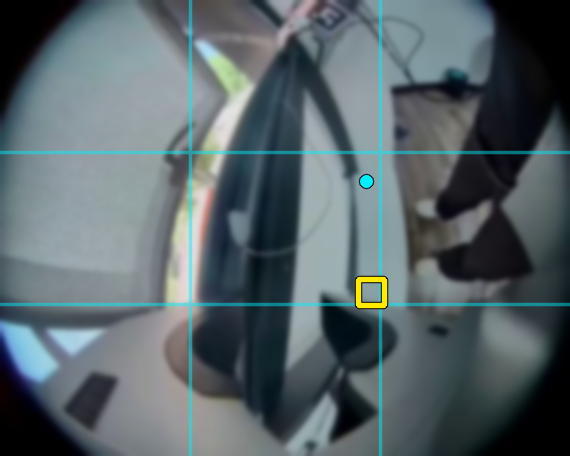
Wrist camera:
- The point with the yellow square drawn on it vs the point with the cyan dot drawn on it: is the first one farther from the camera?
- No
